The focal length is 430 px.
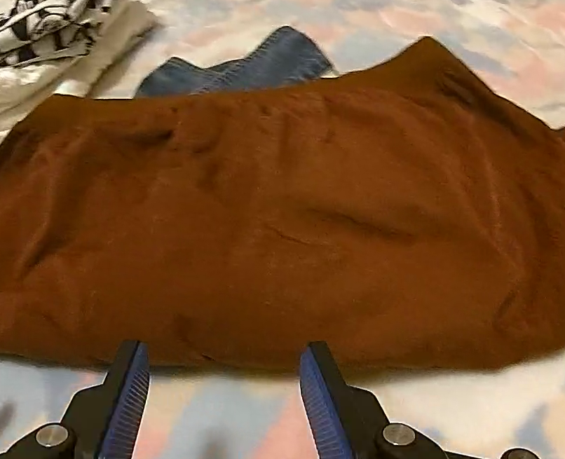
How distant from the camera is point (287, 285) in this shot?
201 millimetres

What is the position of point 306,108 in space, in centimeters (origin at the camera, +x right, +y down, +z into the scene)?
(1.7, -8.0, 28.1)

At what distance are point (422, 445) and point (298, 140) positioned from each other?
0.698 feet

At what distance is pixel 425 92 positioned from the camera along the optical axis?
28.8cm

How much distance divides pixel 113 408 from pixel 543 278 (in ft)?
0.662

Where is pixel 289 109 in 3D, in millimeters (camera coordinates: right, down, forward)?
(6, -80, 283)

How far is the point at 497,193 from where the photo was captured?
8.64 inches

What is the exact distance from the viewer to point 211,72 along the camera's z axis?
39.0cm

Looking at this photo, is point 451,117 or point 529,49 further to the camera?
point 529,49

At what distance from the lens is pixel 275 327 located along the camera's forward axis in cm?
19.6

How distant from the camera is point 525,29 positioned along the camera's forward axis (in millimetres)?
425

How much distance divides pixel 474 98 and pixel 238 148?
0.167 metres

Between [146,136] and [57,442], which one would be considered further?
[146,136]

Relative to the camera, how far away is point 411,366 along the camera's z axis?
186 mm

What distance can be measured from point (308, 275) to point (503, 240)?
0.338 ft

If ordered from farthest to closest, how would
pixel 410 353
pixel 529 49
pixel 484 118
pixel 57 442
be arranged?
pixel 529 49, pixel 484 118, pixel 410 353, pixel 57 442

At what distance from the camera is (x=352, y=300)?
19.4cm

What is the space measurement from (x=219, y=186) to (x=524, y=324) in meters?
0.181

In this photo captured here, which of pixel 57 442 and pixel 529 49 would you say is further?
pixel 529 49

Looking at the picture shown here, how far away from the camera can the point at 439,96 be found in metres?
0.284

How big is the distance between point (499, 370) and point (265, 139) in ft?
0.617

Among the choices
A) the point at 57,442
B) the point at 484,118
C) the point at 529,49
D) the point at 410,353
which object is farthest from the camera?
the point at 529,49

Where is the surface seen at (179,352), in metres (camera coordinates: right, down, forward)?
(-0.049, 0.060, 0.201)
